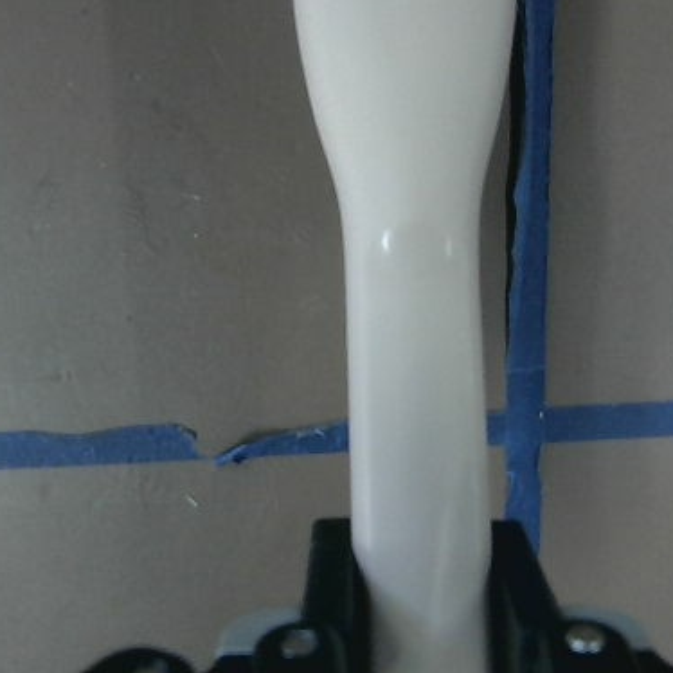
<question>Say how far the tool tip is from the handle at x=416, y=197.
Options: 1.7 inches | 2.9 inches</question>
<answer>2.9 inches</answer>
